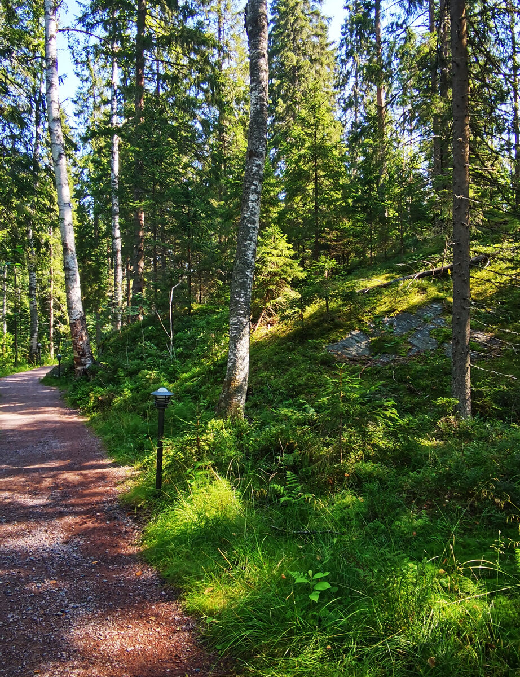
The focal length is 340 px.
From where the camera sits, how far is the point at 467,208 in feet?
18.5

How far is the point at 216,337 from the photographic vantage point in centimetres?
1071

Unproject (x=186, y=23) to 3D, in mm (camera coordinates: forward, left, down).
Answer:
(13984, 3018, -12894)

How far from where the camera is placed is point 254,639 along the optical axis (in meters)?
2.32

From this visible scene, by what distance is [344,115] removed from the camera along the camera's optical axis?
28156 mm

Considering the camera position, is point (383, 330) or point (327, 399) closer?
point (327, 399)

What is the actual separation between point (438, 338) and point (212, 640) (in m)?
7.66

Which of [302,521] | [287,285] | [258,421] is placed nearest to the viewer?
[302,521]

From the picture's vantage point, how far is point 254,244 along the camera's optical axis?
6.17 metres

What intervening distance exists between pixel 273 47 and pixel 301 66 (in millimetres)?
2838

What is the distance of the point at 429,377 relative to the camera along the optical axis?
698 cm

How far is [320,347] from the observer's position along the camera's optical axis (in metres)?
8.69

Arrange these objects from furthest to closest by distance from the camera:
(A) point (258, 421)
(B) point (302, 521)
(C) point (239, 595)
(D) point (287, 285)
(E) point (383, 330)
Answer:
1. (D) point (287, 285)
2. (E) point (383, 330)
3. (A) point (258, 421)
4. (B) point (302, 521)
5. (C) point (239, 595)

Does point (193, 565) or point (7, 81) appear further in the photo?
point (7, 81)

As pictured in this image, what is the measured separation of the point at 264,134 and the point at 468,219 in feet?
12.6

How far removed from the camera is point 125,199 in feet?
48.7

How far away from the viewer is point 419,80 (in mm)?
6637

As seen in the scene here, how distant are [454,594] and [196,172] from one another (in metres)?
15.5

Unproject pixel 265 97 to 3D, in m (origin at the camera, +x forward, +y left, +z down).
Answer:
(6.04, -0.10, -4.26)

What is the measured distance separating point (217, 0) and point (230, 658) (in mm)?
26255

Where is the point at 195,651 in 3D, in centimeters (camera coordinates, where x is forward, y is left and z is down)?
(239, 45, 219)

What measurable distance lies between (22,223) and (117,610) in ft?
44.7
